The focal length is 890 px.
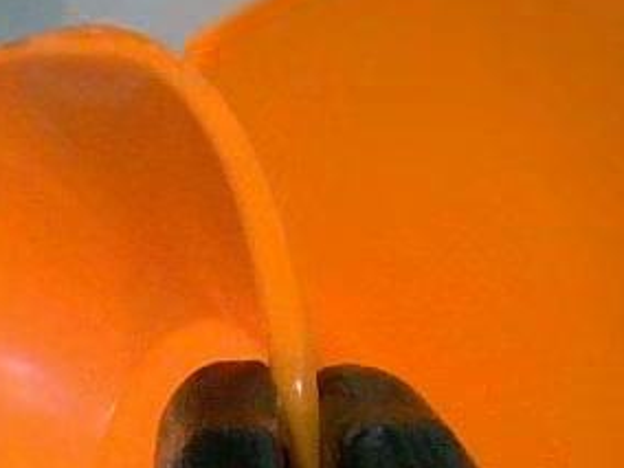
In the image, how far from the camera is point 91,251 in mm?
182

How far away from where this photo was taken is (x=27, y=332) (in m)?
0.201

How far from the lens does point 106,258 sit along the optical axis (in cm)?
18.0

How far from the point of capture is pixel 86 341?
19.3 cm

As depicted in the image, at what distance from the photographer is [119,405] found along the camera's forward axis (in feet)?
0.624

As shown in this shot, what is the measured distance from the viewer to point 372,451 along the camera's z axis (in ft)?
0.234

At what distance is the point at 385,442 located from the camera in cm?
7.2

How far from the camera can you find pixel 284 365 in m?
0.083
